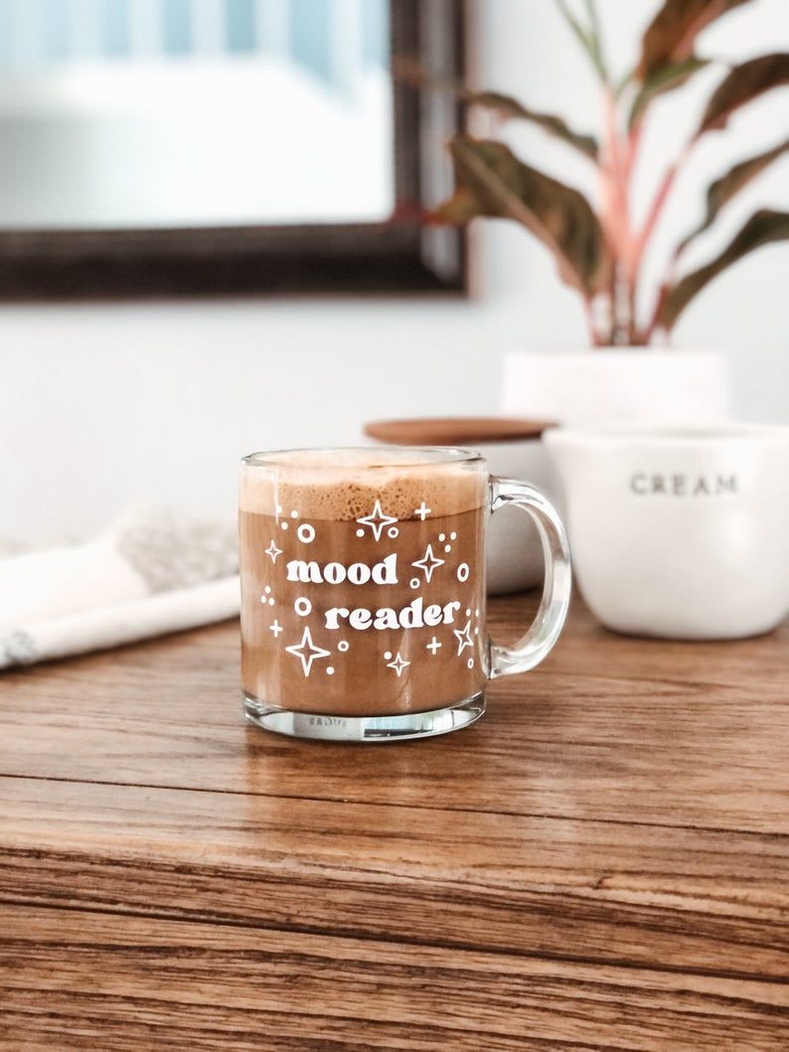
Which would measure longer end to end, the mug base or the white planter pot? white planter pot
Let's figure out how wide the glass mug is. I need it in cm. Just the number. 11.6
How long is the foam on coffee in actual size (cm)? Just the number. 8.2
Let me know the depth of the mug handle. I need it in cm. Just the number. 62.0
